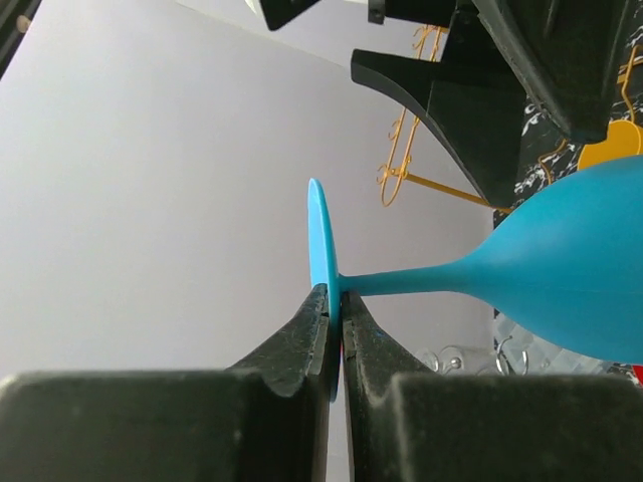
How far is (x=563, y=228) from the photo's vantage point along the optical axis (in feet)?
0.452

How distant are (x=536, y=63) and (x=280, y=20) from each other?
14.2cm

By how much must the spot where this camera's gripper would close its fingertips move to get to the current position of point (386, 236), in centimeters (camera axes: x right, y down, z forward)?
(12.5, -2.8, 71.6)

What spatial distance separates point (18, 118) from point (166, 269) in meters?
0.357

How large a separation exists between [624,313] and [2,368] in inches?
29.36

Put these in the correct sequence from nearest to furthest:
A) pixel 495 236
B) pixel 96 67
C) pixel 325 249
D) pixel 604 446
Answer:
1. pixel 604 446
2. pixel 325 249
3. pixel 495 236
4. pixel 96 67

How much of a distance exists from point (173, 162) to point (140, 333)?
0.308m

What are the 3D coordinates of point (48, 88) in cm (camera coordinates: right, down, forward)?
(-47.6, -26.6, 78.0)

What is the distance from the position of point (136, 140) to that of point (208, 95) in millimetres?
167

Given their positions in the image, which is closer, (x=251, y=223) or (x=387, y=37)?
(x=251, y=223)

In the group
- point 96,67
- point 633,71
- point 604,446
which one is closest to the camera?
point 604,446

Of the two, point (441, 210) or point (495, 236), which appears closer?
point (495, 236)

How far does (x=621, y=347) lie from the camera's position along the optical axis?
140mm

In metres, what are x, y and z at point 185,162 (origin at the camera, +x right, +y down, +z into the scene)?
(-0.246, -0.143, 0.803)

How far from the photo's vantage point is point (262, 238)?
791 millimetres

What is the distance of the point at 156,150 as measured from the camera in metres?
0.795

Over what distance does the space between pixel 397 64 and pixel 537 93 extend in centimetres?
11.5

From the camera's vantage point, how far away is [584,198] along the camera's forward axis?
13.9cm

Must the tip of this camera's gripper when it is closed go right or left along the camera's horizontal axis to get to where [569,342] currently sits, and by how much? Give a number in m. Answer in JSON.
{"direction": "right", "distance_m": 0.082}

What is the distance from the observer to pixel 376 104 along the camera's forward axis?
0.977 m

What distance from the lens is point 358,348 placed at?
0.294ft

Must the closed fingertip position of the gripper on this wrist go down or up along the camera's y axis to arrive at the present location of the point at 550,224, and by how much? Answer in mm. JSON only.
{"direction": "up", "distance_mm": 25}

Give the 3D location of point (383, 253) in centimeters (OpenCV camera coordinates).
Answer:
(12.2, 2.5, 84.9)

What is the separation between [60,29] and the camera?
82.6 centimetres

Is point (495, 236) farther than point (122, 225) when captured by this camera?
No

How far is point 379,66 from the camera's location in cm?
24.5

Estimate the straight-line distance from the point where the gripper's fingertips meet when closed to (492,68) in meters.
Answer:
0.158
